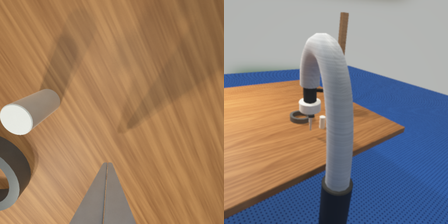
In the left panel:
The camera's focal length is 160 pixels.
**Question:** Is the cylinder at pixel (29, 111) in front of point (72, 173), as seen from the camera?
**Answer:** Yes.

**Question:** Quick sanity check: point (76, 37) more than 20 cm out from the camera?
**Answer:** No.

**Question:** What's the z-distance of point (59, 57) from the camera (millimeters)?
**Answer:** About 152 mm from the camera.

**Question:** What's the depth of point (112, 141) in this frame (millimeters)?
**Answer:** About 180 mm from the camera.

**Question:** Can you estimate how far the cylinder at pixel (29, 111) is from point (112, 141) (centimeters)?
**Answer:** Best guess: 9.5 cm.

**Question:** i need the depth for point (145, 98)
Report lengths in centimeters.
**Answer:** 16.0 cm from the camera.

